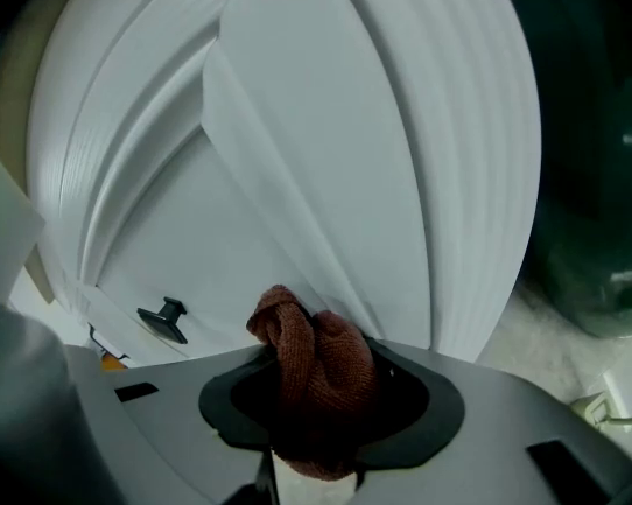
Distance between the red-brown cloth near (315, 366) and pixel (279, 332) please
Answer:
2.5 centimeters
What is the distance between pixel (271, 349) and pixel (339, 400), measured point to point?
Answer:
4.2 centimeters
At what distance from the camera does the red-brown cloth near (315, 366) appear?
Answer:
7.7 centimeters
